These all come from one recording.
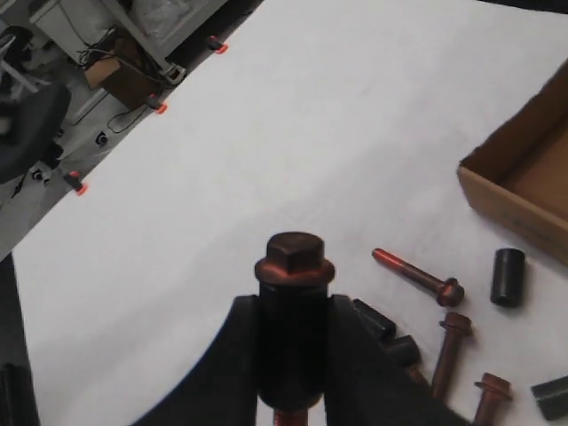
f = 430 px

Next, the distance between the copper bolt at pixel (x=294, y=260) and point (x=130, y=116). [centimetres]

249.0cm.

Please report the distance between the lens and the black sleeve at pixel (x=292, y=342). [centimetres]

10.3cm.

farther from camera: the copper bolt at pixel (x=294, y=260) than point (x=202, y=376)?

Yes.

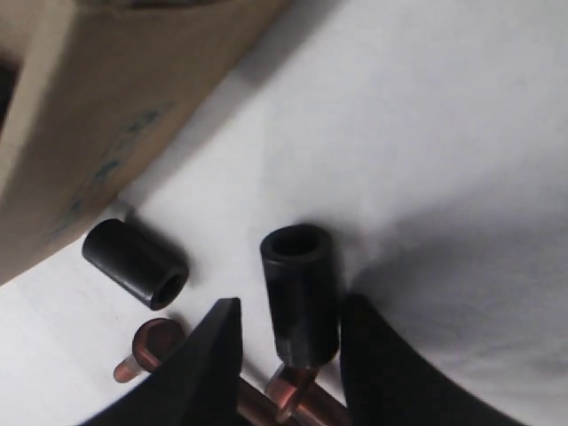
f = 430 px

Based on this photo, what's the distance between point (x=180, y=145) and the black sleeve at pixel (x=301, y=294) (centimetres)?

5.6cm.

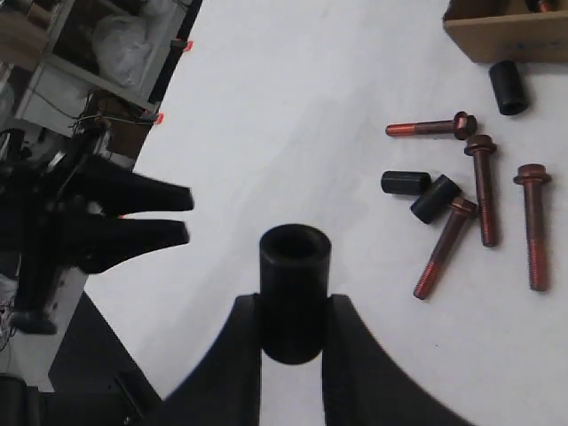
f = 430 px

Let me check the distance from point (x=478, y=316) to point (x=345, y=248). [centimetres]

11.6cm.

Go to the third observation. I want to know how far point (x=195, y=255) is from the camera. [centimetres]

50.1cm.

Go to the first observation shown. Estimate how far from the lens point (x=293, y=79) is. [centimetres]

53.0cm.

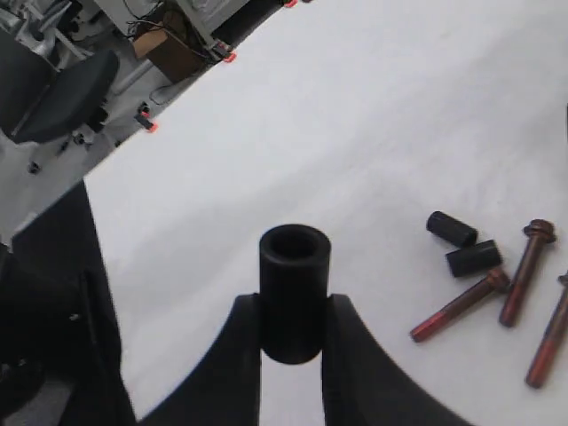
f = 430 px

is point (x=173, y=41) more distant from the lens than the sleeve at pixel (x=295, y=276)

Yes.

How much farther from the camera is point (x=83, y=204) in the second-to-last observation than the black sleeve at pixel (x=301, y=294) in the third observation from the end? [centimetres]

17.3cm.

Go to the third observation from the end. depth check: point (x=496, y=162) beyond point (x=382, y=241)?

No.

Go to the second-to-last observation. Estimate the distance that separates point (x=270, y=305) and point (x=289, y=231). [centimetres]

1.9cm.

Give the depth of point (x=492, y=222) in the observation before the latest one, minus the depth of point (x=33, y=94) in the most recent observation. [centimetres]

-175.7cm.

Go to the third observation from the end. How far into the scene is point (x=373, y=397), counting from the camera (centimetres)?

8.1cm.

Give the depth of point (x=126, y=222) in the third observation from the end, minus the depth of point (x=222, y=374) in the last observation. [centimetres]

7.8cm.

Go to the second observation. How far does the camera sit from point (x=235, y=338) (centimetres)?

10.1cm.

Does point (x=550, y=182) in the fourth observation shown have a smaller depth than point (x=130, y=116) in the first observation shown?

Yes.

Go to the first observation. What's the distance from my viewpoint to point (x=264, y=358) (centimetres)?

10.5cm.

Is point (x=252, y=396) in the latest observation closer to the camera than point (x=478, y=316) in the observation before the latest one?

Yes.

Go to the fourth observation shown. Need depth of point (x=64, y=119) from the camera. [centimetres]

176.2cm.

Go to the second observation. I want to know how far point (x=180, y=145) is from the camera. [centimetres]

12.5cm.

